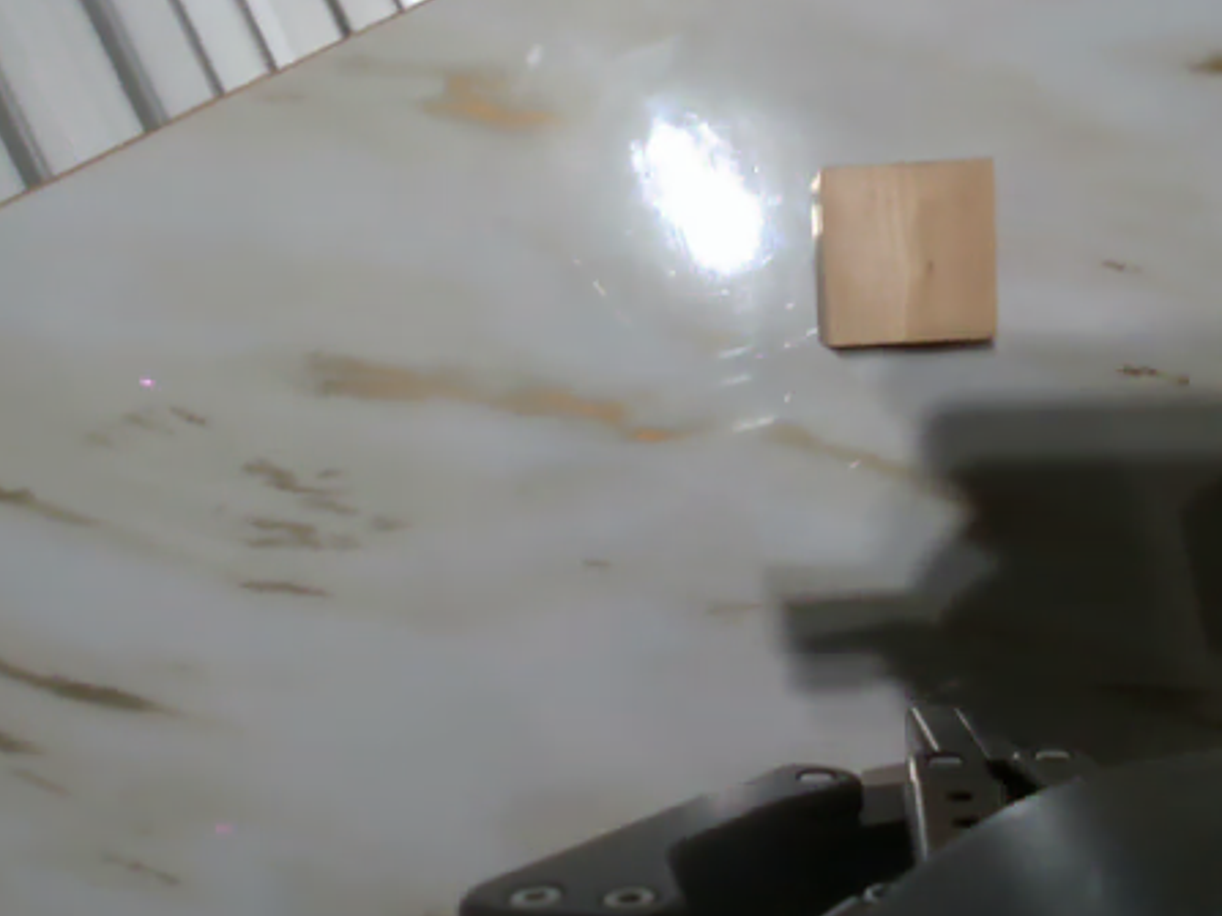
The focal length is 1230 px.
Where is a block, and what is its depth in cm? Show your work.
Pixel: (908, 214)
Opposite edges: (903, 166), (911, 343)
Apparent size = √((911 - 903)² + (343 - 166)²) = 177 px
True size ≈ 4.9 cm
Distance from the camera = focal length × true size / apparent size = 1230 × 4.9 / 177 = 34.1 cm
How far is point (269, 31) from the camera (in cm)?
39.6
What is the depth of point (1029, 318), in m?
0.396
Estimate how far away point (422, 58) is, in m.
0.393
